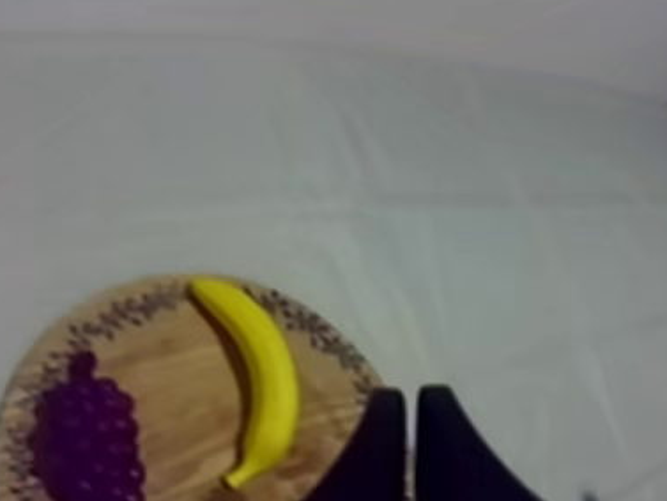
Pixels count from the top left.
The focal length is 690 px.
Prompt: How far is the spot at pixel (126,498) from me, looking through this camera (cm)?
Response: 40.6cm

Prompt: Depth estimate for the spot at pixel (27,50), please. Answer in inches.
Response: 23.6in

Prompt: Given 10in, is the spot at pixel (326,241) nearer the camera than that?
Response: No

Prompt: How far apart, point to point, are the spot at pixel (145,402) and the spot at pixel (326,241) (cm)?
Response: 24.7cm

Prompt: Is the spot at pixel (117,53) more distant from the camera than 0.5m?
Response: Yes

